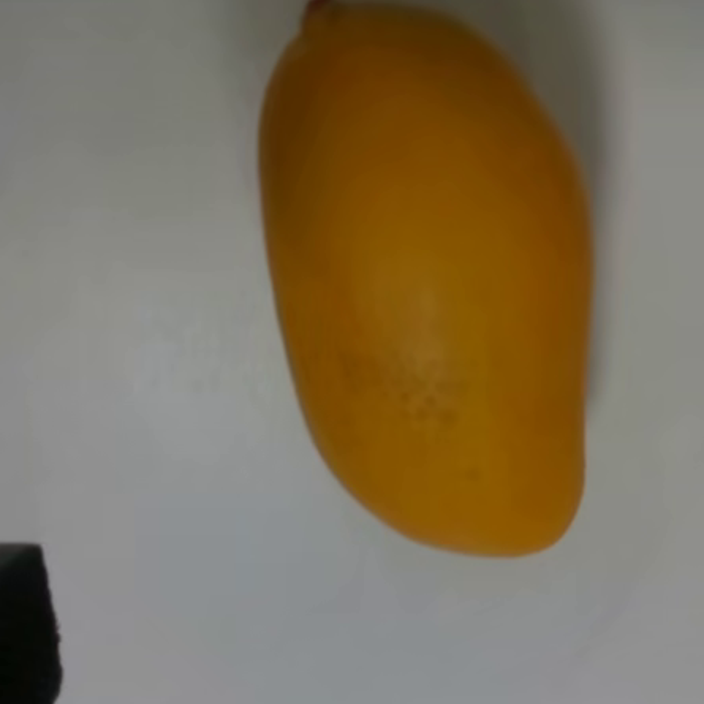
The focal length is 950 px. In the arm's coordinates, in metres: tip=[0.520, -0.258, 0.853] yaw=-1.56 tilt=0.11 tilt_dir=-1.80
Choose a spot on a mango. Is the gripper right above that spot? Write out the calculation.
Mango: at (426, 272)
Going straight down, the gripper lands at: (424, 405)
Error right in the picture: about 0.000 m
Error up in the picture: about 0.026 m
Picture right, in the arm's axes = (cos(yaw), sin(yaw)) = (cos(-1.56), sin(-1.56)) = (0.011, -1.000)
Picture up, in the arm's axes = (-sin(yaw), cos(yaw)) = (1.000, 0.011)
Move = error right * picture right + error up * picture up = 0.000 * (0.011, -1.000) + 0.026 * (1.000, 0.011) = (0.026, 0.000) m
New position = tip + move = (0.520, -0.258) + (0.026, 0.000) = (0.546, -0.258) m
Distance to move = sqrt(0.026^2 + 0.000^2) = 0.026 m
Lined up (within 0.02 m)? 0.026 >= 0.02, so no
